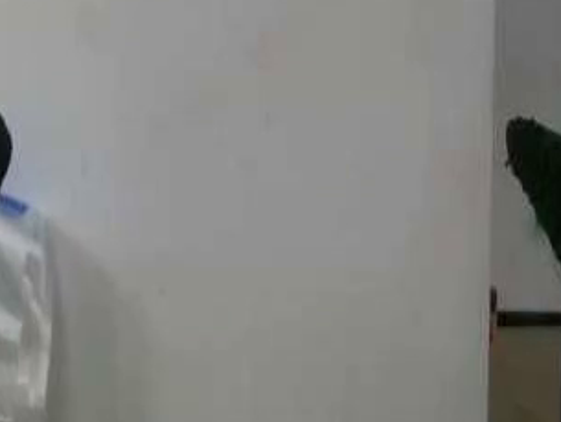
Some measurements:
Distance of pixel (137, 24) from the lens (cm)? Tell me briefly.
44.4 cm.
whats closer to the camera pixel (528, 35) or pixel (293, 72)
Tell me briefly.
pixel (293, 72)
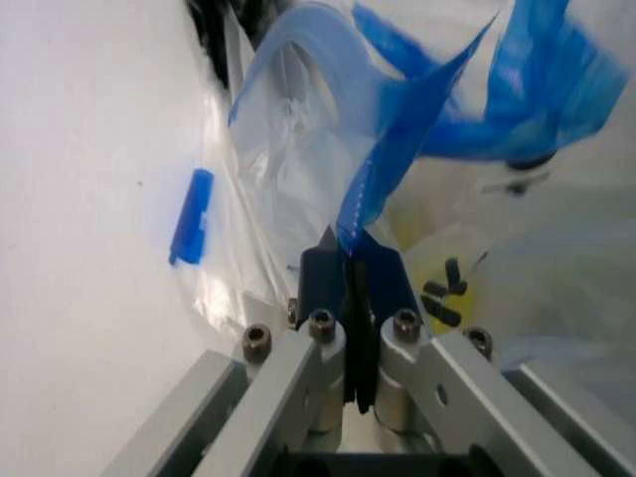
Distance of pixel (251, 29) from the lens (cm)? Tell me briefly.
23.7 cm.
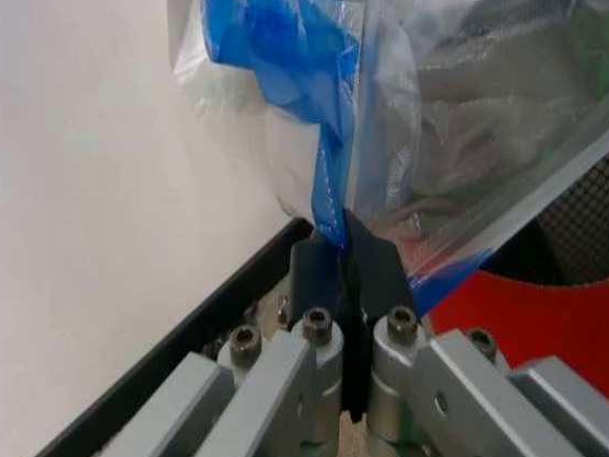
Distance of pixel (118, 288) from the lens (cm)? Tell me briefly.
42.0 cm.
